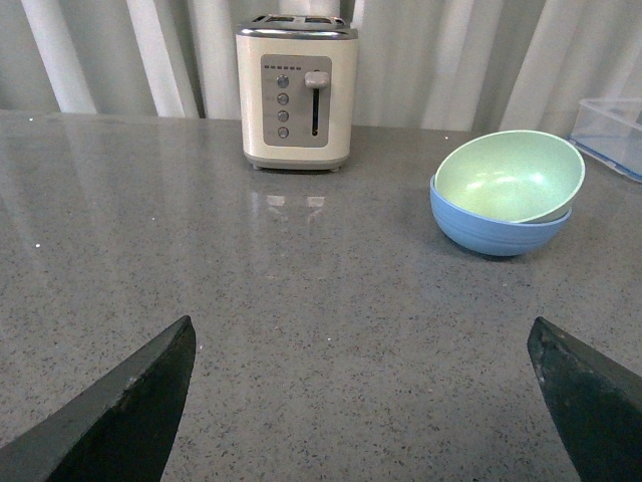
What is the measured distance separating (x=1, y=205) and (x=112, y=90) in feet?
1.333

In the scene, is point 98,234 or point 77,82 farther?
point 77,82

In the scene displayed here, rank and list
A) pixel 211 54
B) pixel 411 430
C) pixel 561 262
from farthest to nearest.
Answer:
pixel 211 54 → pixel 561 262 → pixel 411 430

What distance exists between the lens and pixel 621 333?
0.319 metres

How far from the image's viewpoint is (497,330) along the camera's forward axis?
1.049ft

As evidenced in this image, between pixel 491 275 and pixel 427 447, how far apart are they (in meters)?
0.205

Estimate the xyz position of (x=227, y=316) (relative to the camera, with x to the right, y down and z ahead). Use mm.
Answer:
(-76, 57, 327)

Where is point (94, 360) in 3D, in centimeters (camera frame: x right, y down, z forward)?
(-16.1, 8.2, 28.4)

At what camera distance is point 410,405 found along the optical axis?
0.258 meters

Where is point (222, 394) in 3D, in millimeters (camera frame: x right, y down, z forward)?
(-65, 97, 262)

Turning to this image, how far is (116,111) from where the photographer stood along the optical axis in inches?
31.83

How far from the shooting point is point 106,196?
1.638ft

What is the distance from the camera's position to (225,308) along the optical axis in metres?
0.336

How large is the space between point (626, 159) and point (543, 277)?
0.412 m

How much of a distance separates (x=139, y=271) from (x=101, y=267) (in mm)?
38

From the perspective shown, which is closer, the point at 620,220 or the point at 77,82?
the point at 620,220

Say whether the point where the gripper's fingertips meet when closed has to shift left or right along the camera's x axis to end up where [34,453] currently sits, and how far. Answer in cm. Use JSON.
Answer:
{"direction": "left", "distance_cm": 5.1}

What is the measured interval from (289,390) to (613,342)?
256 millimetres

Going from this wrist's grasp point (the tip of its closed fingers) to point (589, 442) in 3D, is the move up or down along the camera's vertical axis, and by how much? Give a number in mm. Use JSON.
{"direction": "down", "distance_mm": 19}

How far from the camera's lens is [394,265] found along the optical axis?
0.397 m

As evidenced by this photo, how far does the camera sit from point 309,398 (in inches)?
10.27

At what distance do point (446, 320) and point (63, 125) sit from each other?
2.498ft

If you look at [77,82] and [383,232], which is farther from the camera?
[77,82]

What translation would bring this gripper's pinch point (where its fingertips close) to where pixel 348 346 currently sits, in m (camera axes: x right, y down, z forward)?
(0.012, 0.054, 0.200)

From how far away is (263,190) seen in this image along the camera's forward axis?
531 millimetres

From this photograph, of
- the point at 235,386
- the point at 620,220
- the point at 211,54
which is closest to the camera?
the point at 235,386

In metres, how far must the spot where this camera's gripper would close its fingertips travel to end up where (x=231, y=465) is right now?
0.166
